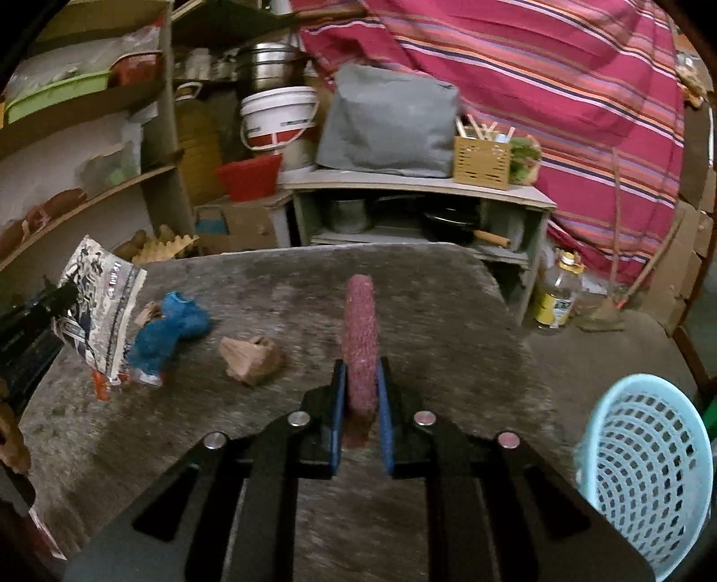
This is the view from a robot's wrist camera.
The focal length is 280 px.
Camera-to-table at pixel (448, 314) range? No need to be exact. Spell it out. thirty centimetres
Need depth of the bottle at pixel (558, 296) from the camera. No need to be exact. Spell it out. eighty-five centimetres
what is distance of the brown paper scrap at pixel (253, 356) to the camera
No need to be exact. Spell it out. twenty-three centimetres
What is the direct line distance between the crumpled blue wrapper at pixel (170, 329) and the table at pixel (448, 314)? No need to be exact. Spell it out. thirty-one centimetres
